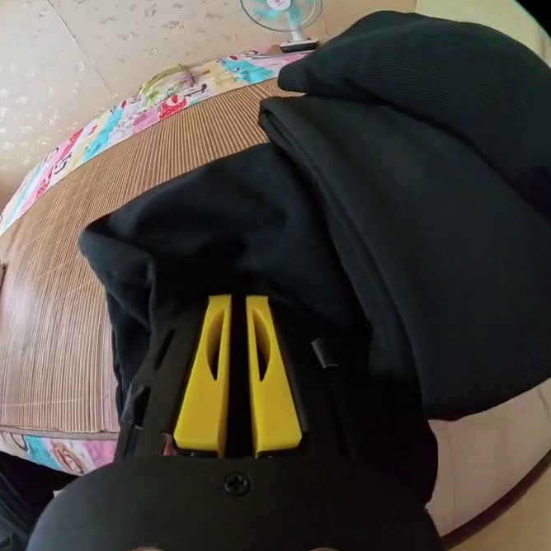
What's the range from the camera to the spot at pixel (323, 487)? 3.9cm
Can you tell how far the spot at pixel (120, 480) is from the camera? 3.1cm
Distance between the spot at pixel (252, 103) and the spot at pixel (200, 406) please 64.4cm
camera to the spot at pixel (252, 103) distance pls 49.8cm
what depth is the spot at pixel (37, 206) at 52.0cm
